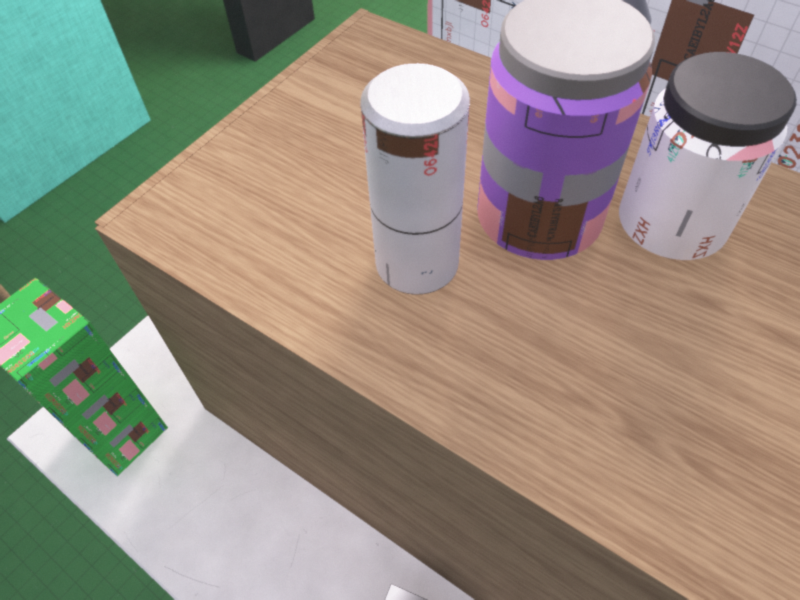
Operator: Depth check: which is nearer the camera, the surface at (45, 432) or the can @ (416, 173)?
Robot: The can @ (416, 173).
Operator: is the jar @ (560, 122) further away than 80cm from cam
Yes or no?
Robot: No
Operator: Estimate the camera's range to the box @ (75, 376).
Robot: 53.2cm from the camera.
